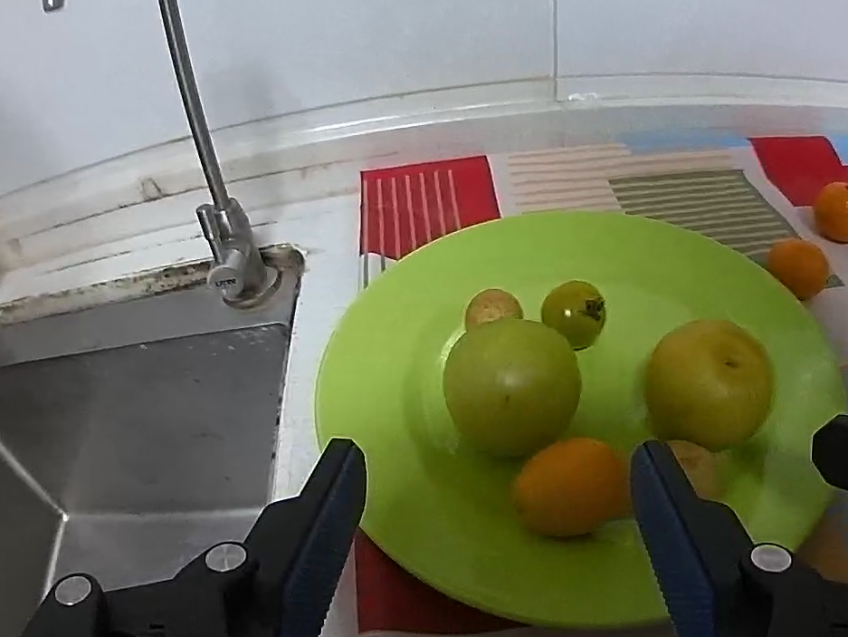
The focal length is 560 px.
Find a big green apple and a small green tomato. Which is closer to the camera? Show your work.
Big green apple: pixel (511, 387), depth: about 18.2 cm
Small green tomato: pixel (575, 312), depth: about 23.4 cm
Compare the depths: 18.2 < 23.4
Closer to the camera: big green apple
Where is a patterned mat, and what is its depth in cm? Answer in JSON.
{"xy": [686, 188], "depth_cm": 35.7}
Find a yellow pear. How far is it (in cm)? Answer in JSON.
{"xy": [709, 384], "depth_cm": 17.5}
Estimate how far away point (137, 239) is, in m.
0.357
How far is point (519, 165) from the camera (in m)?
0.372
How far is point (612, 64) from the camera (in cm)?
37.2
